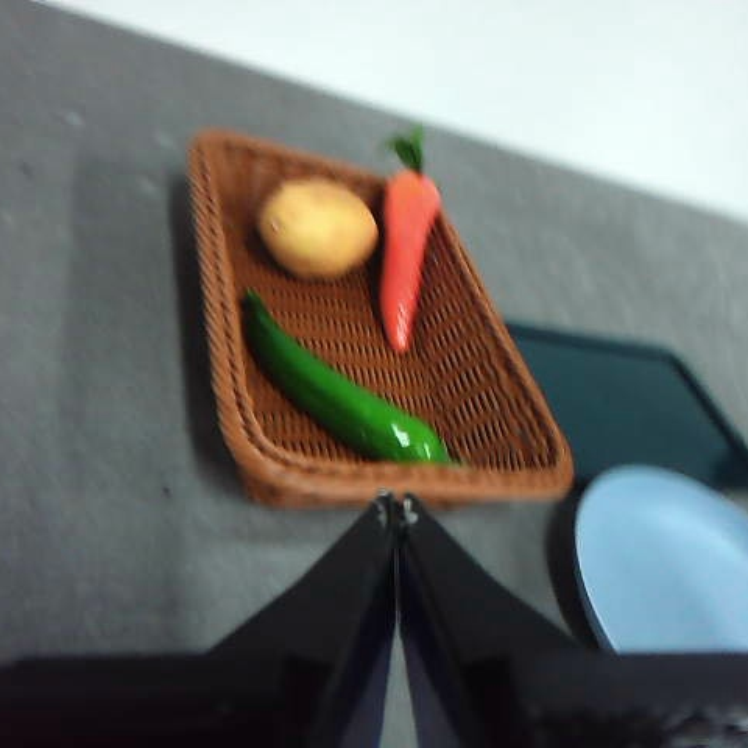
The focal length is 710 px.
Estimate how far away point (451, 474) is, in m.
0.337
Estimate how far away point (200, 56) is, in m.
0.682
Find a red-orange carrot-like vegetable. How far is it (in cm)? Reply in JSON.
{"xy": [404, 251], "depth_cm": 49.0}
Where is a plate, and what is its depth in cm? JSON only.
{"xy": [697, 578], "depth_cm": 46.3}
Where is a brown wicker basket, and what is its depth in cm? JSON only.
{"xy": [222, 391], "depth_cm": 31.4}
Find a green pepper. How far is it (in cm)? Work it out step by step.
Pixel: (340, 399)
Opposite edges: (314, 422), (349, 377)
Apparent span = √((349 − 314)² + (422 − 377)²) = 57 px
Actual span ≈ 3.1 cm
Depth = focal length × actual span / apparent span = 710 × 3.1 / 57 = 38.6 cm
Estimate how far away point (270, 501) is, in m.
0.349
